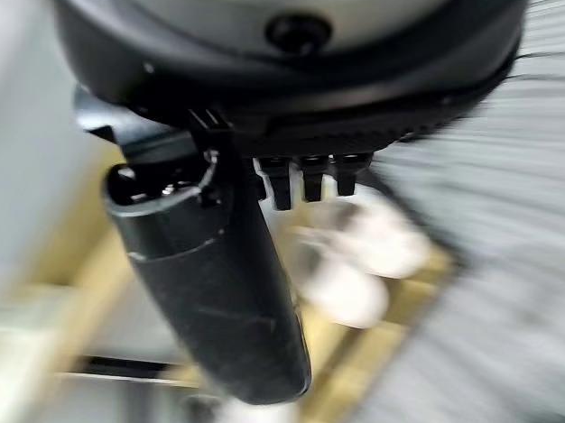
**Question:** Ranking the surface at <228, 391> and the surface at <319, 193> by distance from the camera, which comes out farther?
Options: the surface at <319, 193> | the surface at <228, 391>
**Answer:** the surface at <319, 193>

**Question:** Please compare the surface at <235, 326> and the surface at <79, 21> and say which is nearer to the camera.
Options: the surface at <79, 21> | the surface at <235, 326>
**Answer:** the surface at <79, 21>

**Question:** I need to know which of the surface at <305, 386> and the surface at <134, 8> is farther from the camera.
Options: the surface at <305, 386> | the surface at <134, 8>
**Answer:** the surface at <305, 386>

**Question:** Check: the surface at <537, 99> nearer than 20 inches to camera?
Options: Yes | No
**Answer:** No

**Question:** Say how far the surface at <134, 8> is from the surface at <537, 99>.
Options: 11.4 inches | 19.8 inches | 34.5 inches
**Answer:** 34.5 inches

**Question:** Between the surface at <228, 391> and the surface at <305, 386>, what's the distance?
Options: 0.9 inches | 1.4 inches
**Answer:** 0.9 inches

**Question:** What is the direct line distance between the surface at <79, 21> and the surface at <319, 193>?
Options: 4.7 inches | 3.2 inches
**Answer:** 4.7 inches

